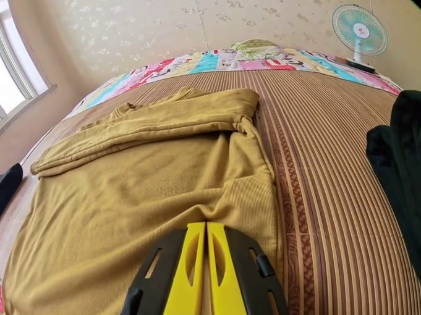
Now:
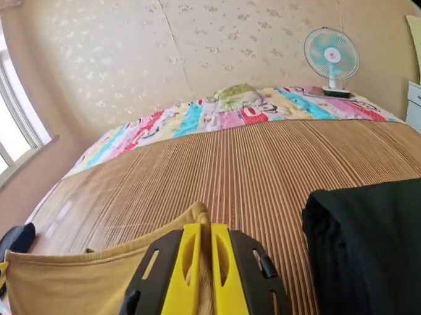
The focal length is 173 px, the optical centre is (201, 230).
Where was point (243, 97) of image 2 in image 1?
[266, 49]
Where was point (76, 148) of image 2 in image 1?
[74, 96]
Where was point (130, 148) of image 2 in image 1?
[136, 86]
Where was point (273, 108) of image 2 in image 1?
[299, 63]
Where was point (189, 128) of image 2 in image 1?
[206, 68]
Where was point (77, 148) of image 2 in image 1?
[75, 96]
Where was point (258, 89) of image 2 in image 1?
[280, 47]
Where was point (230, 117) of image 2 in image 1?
[252, 64]
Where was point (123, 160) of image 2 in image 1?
[128, 95]
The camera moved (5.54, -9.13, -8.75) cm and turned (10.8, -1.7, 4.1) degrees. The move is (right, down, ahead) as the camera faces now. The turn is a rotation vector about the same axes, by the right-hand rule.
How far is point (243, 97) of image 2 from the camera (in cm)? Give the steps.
Same point in image 1: (266, 49)
Lens distortion: too large to triangulate
Depth ≈ 88.5 cm
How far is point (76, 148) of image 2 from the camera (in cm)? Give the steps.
Same point in image 1: (74, 96)
Lens distortion: too large to triangulate
Depth ≈ 149.8 cm
